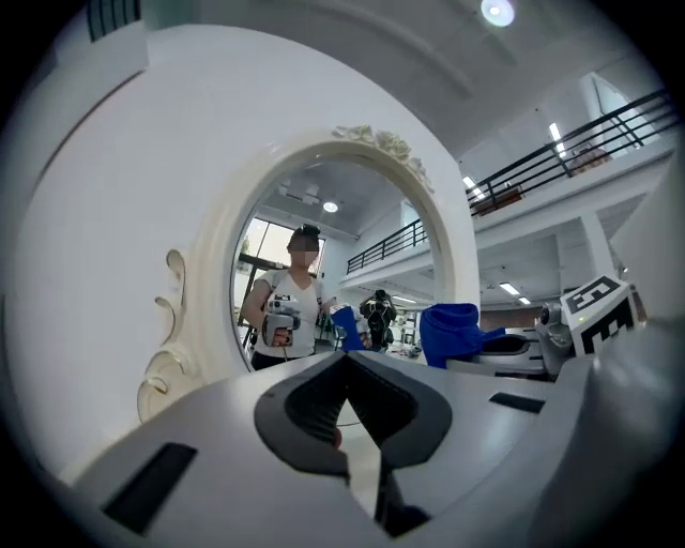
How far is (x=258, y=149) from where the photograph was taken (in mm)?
214

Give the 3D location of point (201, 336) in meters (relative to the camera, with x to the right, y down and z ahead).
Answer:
(-0.171, 0.078, 0.148)

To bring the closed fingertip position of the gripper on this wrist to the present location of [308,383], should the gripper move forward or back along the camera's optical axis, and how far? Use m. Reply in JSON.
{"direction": "back", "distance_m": 0.044}

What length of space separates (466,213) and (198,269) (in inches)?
32.96

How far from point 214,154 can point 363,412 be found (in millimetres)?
369

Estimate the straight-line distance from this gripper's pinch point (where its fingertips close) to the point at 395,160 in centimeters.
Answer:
42.4

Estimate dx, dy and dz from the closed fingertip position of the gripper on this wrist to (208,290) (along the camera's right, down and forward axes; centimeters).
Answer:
(-17.2, -3.0, 5.1)

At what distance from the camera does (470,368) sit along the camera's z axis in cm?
11.7

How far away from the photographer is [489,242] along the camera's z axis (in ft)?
6.12

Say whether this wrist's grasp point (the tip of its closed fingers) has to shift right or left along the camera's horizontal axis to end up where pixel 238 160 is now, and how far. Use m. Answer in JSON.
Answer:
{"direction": "left", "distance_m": 0.177}

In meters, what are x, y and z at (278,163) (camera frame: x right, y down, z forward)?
(-0.106, -0.176, 0.222)

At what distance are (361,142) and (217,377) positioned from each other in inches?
19.31

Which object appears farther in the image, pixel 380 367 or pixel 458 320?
pixel 458 320

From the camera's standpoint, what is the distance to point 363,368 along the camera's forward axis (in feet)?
0.28

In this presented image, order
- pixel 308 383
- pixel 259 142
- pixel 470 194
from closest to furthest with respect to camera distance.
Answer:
1. pixel 308 383
2. pixel 259 142
3. pixel 470 194

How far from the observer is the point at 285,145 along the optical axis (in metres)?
0.23

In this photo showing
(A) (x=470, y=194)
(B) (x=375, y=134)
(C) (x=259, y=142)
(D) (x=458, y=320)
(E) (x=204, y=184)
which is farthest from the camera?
(A) (x=470, y=194)

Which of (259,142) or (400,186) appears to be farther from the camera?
(400,186)

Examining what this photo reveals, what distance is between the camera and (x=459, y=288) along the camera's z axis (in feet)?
1.17

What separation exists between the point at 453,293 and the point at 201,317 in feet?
1.56

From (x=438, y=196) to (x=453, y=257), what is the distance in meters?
0.18

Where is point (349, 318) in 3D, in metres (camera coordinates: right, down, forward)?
(0.013, 0.121, 0.405)

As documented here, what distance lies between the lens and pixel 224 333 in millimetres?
162

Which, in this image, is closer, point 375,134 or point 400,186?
point 375,134

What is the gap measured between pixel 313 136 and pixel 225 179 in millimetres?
186

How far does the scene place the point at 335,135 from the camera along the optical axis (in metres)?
0.28

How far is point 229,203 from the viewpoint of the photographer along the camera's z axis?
18.4 centimetres
